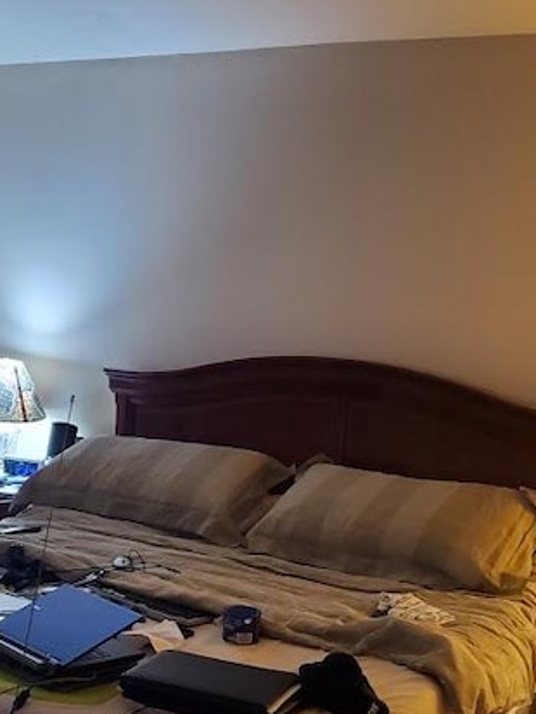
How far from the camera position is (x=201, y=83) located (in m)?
4.15

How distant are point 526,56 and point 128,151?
1.62 m

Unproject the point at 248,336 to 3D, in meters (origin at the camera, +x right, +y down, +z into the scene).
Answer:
(-0.08, -0.08, 4.02)

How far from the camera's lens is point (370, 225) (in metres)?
3.78

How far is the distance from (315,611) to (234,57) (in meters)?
2.36

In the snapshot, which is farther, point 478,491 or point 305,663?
point 478,491

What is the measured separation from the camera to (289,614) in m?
2.47

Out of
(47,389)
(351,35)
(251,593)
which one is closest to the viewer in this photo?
(251,593)

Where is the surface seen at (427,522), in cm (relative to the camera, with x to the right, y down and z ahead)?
(47, 49, 301)

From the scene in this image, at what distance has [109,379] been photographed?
13.9 ft

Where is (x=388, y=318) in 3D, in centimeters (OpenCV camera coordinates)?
(43, -13, 374)

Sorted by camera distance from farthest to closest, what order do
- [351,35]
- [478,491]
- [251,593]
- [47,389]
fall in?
[47,389] → [351,35] → [478,491] → [251,593]

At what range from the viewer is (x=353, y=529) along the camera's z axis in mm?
3065

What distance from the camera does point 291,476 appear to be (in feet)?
12.0

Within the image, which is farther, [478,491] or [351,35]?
[351,35]

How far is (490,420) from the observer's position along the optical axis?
11.3 ft

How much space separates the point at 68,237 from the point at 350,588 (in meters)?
2.25

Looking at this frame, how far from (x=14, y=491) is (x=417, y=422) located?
5.28ft

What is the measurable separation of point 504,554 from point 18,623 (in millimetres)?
1464

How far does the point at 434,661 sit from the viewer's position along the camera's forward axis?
2.16 metres

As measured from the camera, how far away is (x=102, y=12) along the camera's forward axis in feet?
12.8

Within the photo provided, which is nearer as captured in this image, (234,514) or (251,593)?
(251,593)

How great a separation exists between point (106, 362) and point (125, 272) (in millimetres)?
386
